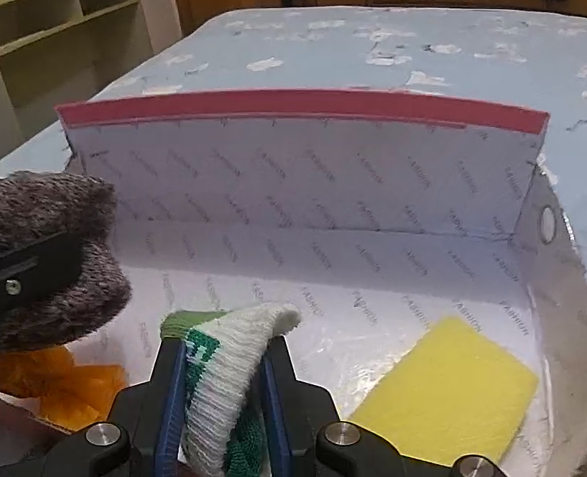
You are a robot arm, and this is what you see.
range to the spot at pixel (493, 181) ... 21.7cm
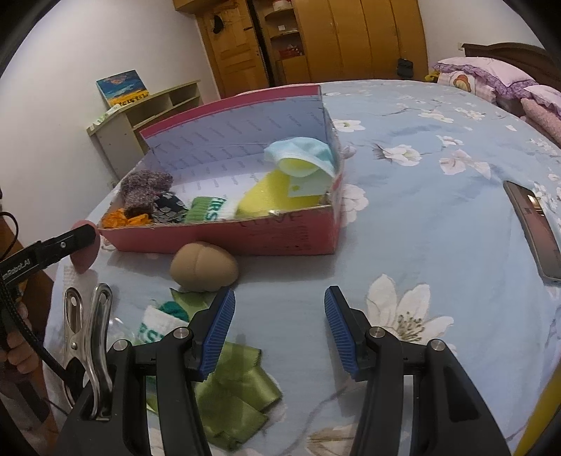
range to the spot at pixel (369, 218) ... 17.6cm
